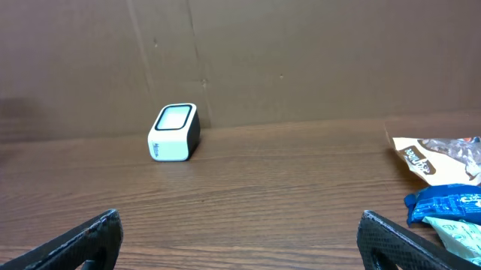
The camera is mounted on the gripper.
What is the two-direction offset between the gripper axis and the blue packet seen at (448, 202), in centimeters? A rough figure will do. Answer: To center the blue packet seen at (448, 202) on the tool axis, the gripper moves 24 centimeters to the right and 11 centimeters down.
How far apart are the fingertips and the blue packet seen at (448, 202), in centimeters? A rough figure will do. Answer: About 30 centimeters from the blue packet seen at (448, 202).
